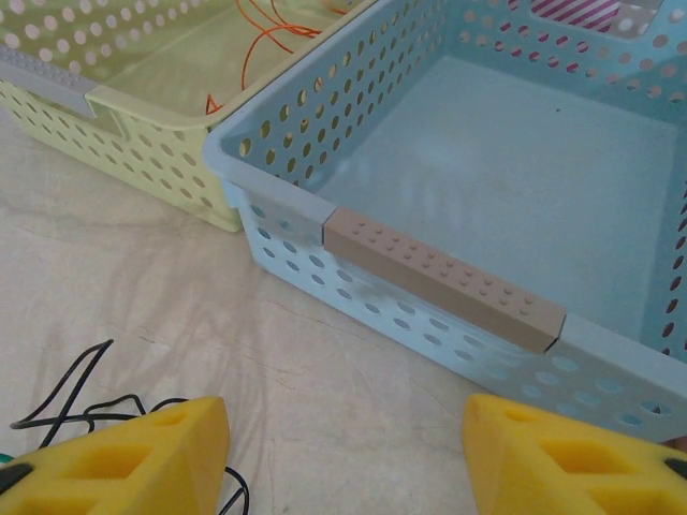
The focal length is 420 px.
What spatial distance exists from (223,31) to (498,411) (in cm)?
41.4

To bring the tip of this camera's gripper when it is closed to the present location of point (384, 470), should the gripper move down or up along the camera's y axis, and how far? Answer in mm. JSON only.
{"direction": "down", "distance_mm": 52}

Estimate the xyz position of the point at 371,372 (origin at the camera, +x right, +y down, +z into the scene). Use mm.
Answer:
(16, 54, 198)

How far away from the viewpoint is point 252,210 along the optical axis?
185 millimetres

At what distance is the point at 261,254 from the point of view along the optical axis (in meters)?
0.215

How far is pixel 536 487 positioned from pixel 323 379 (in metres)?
0.142

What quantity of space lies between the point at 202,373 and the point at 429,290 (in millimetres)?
120

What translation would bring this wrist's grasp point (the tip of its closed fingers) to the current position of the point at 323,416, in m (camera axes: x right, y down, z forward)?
(-0.008, 0.035, 0.093)

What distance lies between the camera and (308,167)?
0.243 metres

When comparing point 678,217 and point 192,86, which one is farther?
point 192,86

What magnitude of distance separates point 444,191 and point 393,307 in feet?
0.382

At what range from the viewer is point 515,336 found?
0.418ft

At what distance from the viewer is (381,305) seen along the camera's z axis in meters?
0.183

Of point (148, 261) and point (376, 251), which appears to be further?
point (148, 261)

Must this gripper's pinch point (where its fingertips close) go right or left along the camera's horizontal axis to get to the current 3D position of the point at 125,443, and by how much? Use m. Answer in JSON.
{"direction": "left", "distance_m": 0.038}

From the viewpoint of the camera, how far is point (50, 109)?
24.1cm

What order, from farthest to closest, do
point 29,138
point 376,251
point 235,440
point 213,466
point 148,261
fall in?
point 29,138 → point 148,261 → point 235,440 → point 376,251 → point 213,466

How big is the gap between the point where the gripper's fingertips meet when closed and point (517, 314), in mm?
62

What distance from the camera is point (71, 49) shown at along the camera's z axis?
30.6 centimetres

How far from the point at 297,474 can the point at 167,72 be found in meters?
0.323

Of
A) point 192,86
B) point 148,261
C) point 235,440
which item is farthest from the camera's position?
point 192,86

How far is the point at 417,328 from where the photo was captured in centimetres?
18.2

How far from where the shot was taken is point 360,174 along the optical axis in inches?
10.80

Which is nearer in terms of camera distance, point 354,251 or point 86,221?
point 354,251

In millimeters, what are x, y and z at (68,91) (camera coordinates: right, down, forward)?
(-123, -76, 191)

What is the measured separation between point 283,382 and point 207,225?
0.109 meters

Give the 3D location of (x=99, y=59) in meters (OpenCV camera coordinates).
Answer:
(-0.187, -0.156, 0.326)
